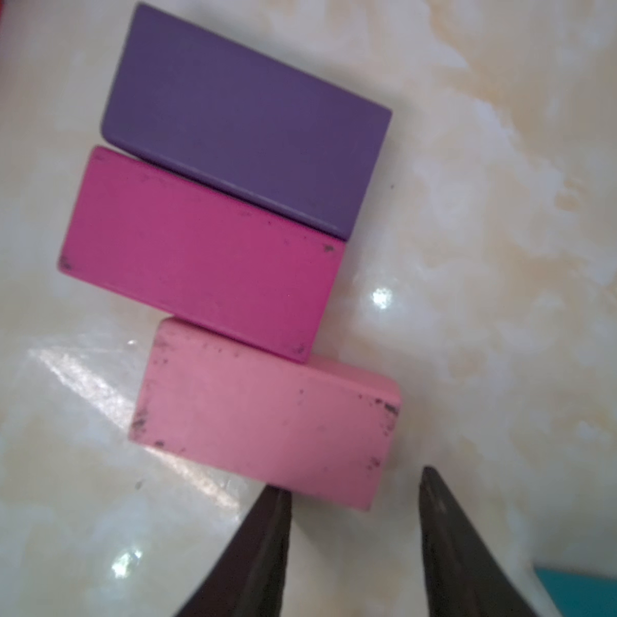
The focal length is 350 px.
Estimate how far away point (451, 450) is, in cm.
10.1
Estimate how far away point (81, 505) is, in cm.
9.7
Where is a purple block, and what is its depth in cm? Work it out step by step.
Location: (213, 112)
Endpoints: (117, 70), (370, 177)
Apparent size = √((370 − 117)² + (177 − 70)²) = 275 px
Physical size ≈ 6.0 cm
Distance = focal length × physical size ÷ apparent size = 350 × 6.0 ÷ 275 = 7.6 cm
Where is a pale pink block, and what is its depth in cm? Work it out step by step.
Location: (291, 425)
Endpoints: (248, 476), (281, 359)
Apparent size = √((281 − 248)² + (476 − 359)²) = 122 px
Physical size ≈ 2.6 cm
Distance = focal length × physical size ÷ apparent size = 350 × 2.6 ÷ 122 = 7.5 cm
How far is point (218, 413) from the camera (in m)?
0.076
